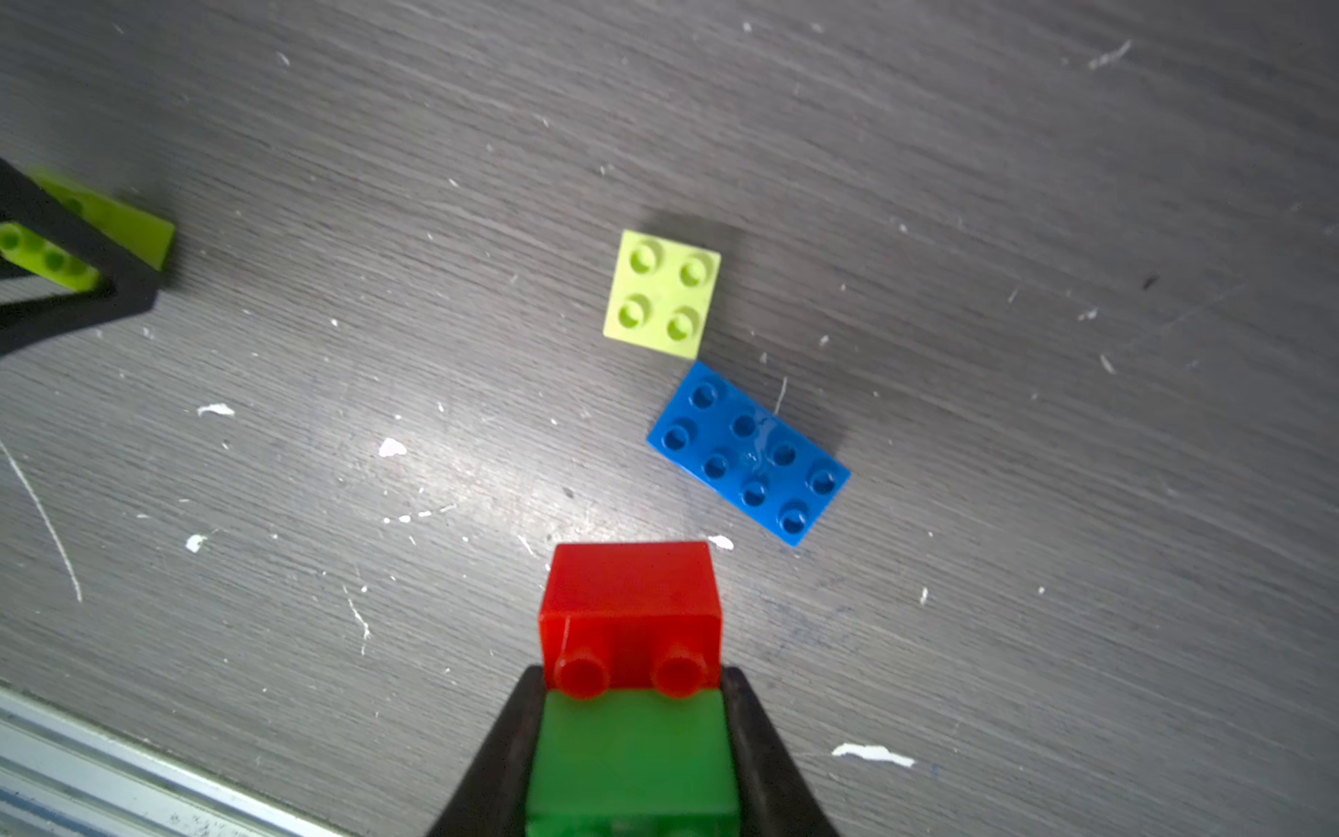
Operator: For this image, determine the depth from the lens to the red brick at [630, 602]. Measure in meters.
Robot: It's roughly 0.078 meters from the lens.
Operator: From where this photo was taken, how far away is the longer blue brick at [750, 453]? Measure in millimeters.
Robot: Its depth is about 157 millimeters.
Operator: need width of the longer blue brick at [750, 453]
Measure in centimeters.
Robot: 3.1 centimeters or so.
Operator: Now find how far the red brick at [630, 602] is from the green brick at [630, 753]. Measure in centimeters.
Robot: About 2.0 centimeters apart.
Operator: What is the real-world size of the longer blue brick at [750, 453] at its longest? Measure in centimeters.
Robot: It's 6.3 centimeters long.
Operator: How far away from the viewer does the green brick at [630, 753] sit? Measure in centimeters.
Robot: About 7.2 centimeters.
